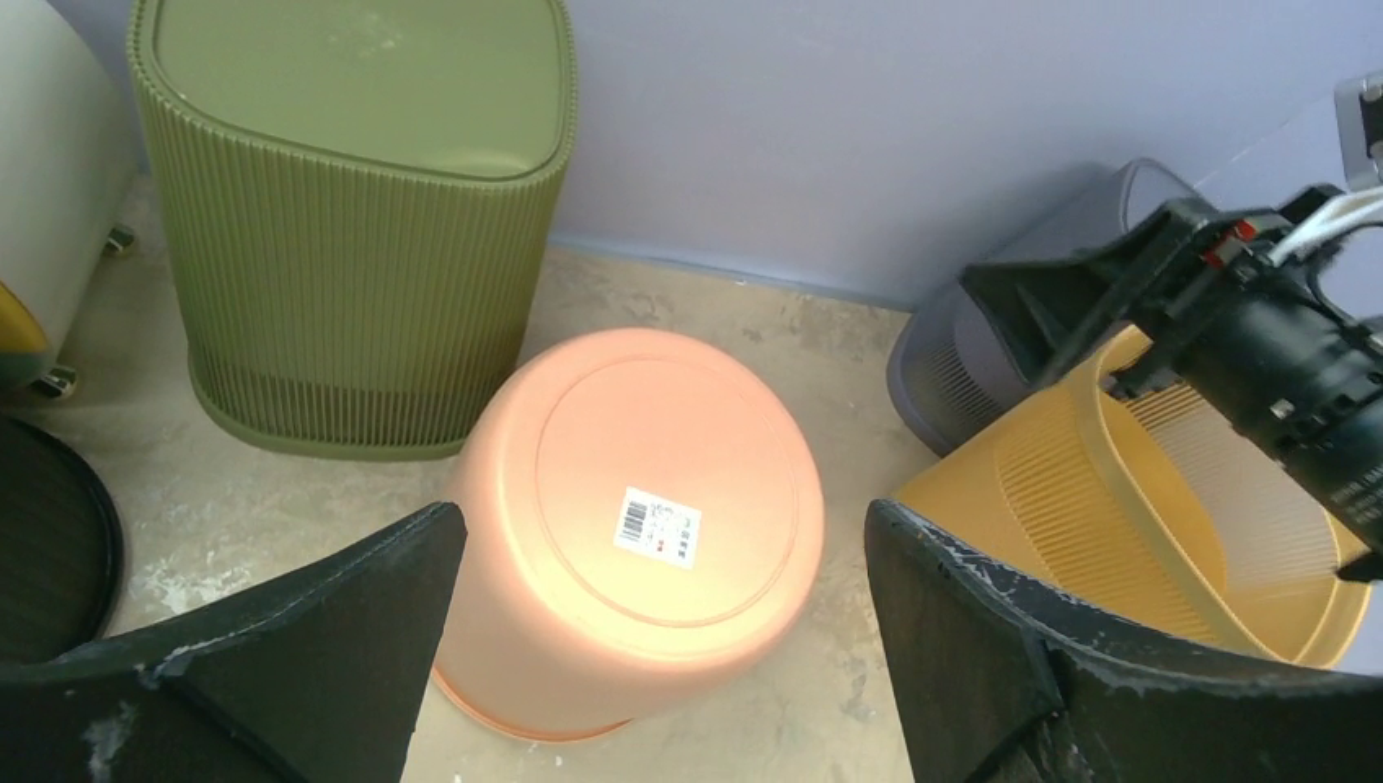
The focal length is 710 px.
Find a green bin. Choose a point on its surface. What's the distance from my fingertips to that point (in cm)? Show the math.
Where the fingertips would meet: pixel (666, 512), depth: about 14.8 cm
Green bin: pixel (362, 121), depth: about 32.6 cm
Forward = object depth - fingertip depth = 32.6 - 14.8 = 17.8 cm
Right of the fingertips: about -15.1 cm
Down from the fingertips: about -15.3 cm
Straight-line distance = sqrt(forward^2 + right^2 + down^2) = sqrt(17.8^2 + (-15.1)^2 + (-15.3)^2) = 27.9 cm
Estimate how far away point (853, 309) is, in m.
0.865
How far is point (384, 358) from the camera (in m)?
0.441
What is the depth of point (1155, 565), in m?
0.448
